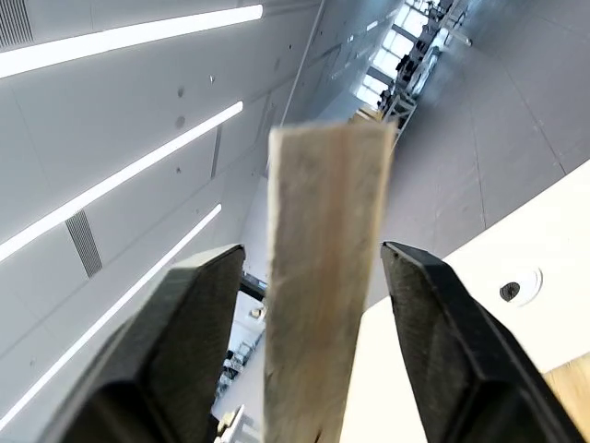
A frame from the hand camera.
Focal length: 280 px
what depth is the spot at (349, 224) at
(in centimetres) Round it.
The camera is 8 centimetres from the spot at (349, 224).
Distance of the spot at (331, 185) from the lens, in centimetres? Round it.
8 centimetres from the camera.
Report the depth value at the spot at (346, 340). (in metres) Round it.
0.09 metres or so.
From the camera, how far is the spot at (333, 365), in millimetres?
It's about 92 millimetres away.
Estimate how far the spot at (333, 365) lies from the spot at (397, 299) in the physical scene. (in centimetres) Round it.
About 3 centimetres, straight-line.
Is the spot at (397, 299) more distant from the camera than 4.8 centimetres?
yep
